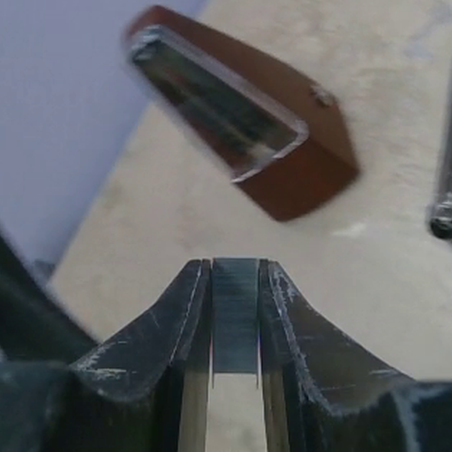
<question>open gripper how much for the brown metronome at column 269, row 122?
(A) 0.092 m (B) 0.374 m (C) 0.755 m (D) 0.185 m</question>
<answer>A</answer>
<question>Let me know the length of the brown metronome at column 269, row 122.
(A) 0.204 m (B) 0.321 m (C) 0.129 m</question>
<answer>A</answer>
